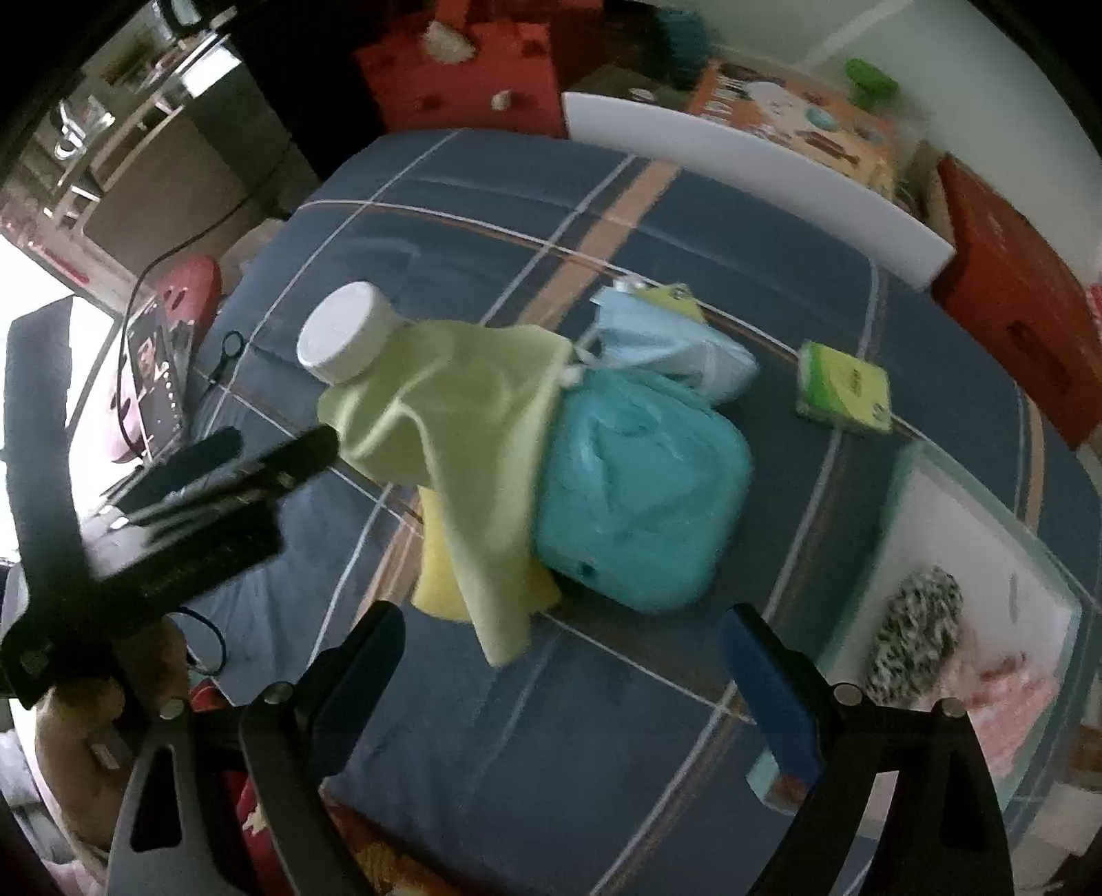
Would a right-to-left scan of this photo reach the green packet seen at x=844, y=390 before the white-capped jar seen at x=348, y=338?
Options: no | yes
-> yes
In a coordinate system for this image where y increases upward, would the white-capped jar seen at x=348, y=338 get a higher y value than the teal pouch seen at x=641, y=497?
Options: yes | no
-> yes
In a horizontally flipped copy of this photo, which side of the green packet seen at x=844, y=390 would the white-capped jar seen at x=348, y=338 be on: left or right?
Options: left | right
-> right
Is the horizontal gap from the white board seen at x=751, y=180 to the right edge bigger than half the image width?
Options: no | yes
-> no
